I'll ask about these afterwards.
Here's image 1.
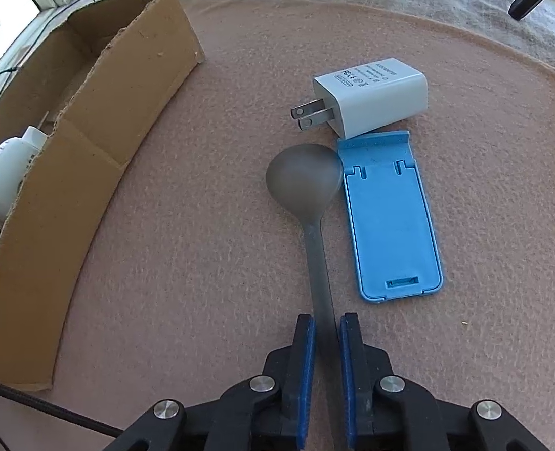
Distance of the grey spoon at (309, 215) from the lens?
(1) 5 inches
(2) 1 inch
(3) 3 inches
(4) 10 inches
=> (1) 5 inches
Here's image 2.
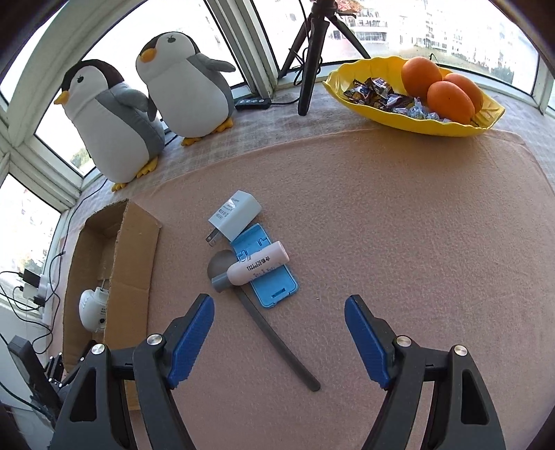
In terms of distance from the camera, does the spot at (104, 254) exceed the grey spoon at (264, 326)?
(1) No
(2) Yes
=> (2) Yes
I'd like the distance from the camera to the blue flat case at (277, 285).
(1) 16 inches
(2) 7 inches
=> (2) 7 inches
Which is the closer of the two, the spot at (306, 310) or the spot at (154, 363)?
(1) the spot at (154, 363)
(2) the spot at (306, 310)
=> (1) the spot at (154, 363)
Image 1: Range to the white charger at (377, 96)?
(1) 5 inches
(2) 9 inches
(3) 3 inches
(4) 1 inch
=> (1) 5 inches
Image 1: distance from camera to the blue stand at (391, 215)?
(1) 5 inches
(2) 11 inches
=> (1) 5 inches
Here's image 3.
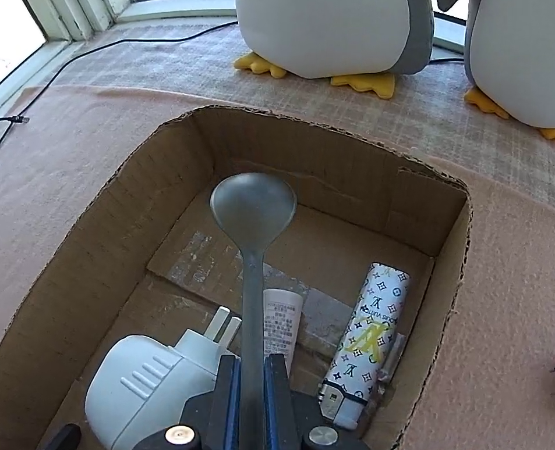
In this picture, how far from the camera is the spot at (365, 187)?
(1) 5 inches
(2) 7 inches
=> (2) 7 inches
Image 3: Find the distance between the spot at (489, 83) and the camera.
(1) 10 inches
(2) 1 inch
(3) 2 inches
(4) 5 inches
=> (1) 10 inches
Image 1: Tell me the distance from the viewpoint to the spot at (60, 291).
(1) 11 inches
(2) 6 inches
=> (2) 6 inches
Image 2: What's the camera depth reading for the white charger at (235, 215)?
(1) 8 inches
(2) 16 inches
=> (1) 8 inches
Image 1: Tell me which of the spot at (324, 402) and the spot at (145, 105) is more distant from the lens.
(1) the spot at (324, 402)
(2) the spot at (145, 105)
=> (2) the spot at (145, 105)
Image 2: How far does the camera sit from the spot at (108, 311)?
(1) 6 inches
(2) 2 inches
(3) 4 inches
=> (1) 6 inches
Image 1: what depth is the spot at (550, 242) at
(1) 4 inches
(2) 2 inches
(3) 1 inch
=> (1) 4 inches
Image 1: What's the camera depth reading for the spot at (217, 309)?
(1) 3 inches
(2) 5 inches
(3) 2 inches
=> (2) 5 inches
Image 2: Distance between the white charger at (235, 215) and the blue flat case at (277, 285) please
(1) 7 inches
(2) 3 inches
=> (2) 3 inches
